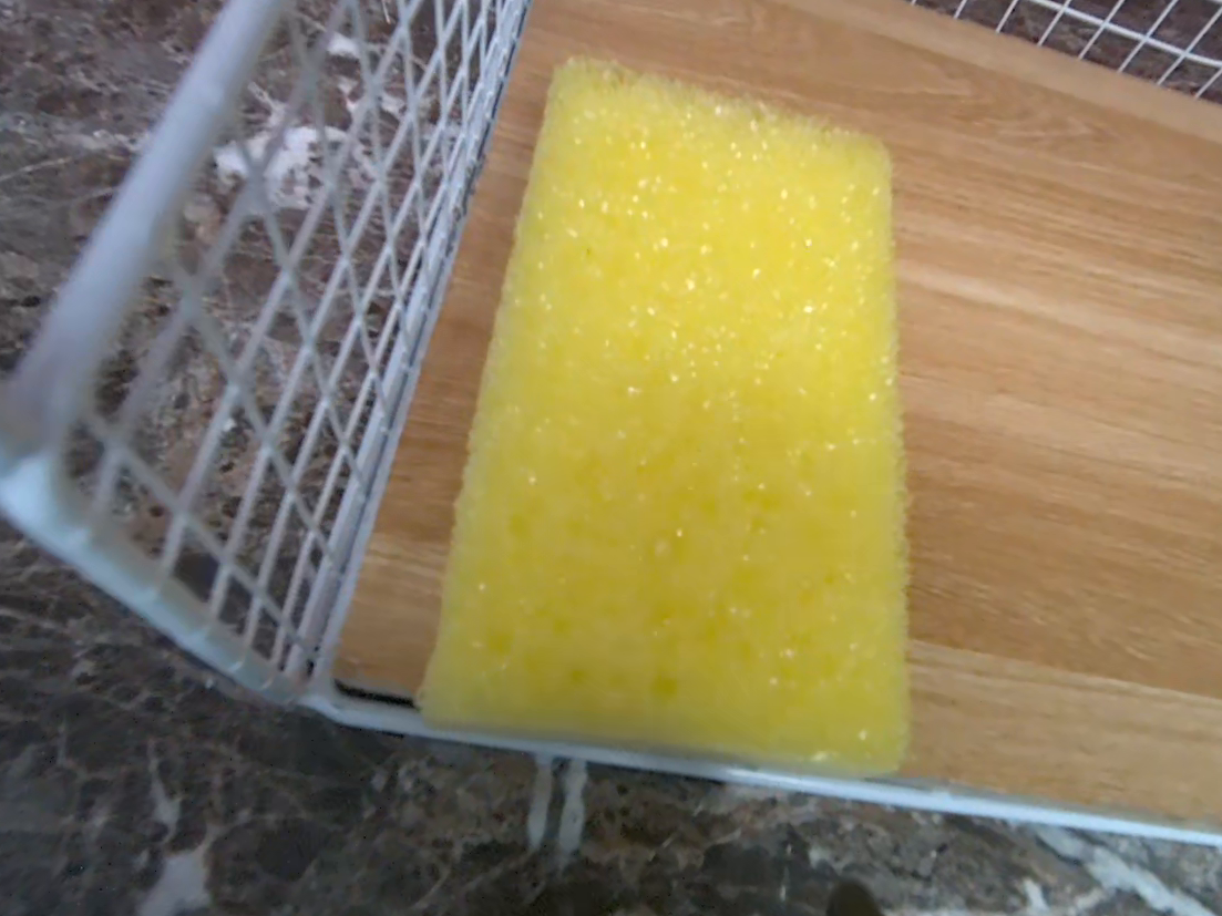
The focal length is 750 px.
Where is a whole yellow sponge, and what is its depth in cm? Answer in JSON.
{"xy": [676, 409], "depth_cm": 11.9}
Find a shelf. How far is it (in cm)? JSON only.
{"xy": [149, 202], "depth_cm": 5.5}
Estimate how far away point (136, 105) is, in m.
0.156
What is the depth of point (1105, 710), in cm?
13.8
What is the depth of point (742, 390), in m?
0.124
